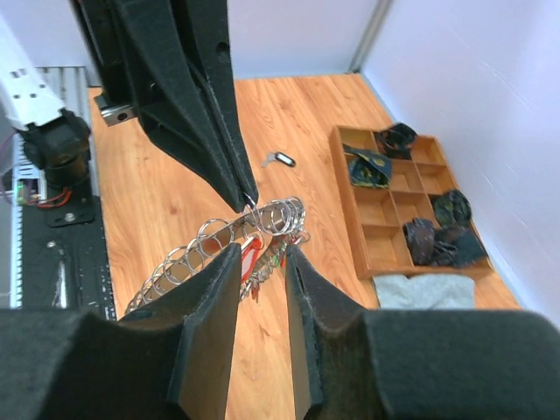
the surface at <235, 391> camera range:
19 inches.
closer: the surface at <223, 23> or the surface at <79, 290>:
The surface at <223, 23>.
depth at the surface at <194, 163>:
8 inches.
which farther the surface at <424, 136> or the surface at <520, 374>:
The surface at <424, 136>.
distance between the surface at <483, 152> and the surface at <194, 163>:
28 inches.
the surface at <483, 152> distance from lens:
28 inches.
